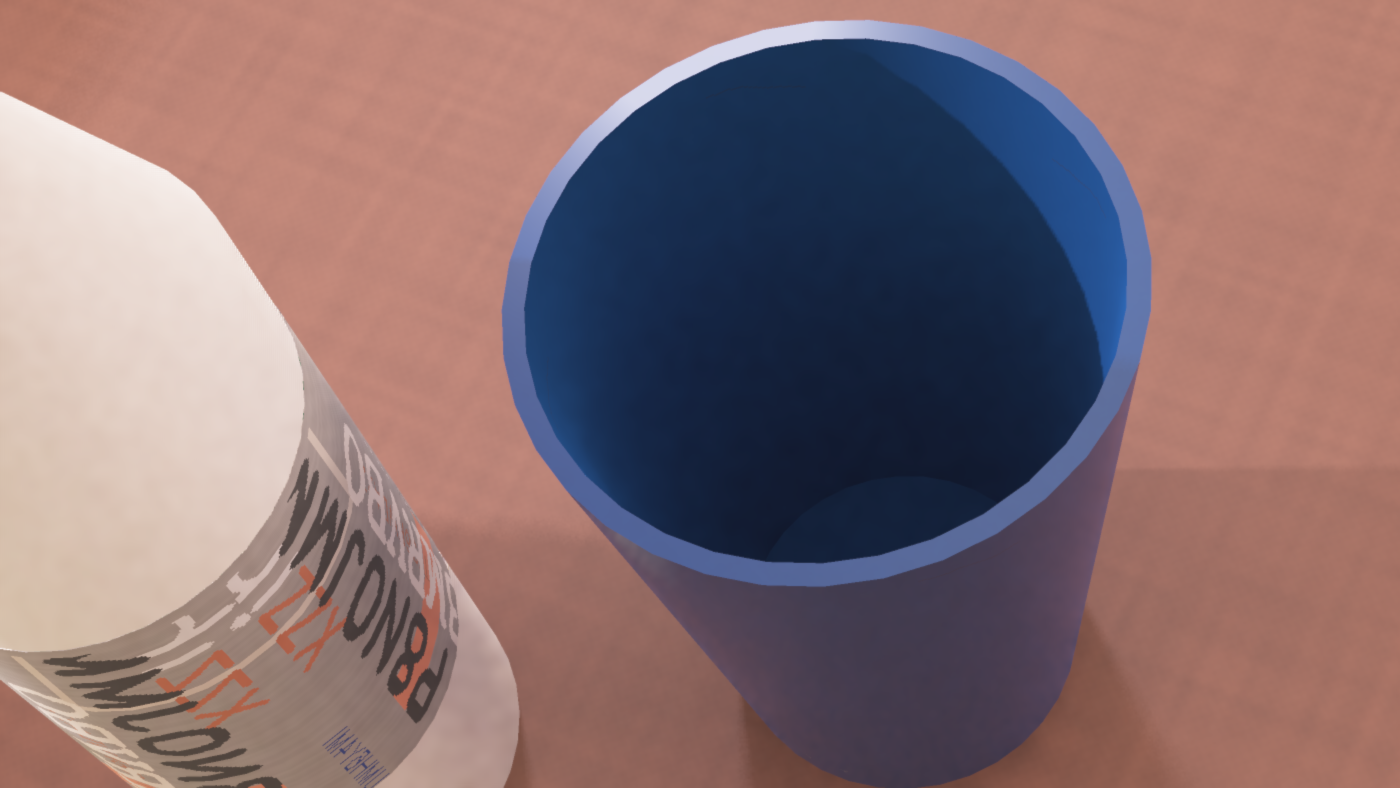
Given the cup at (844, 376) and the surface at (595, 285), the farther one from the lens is the cup at (844, 376).
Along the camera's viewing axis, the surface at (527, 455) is 417mm out.
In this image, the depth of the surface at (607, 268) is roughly 320mm.
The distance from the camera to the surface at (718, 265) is 340mm.
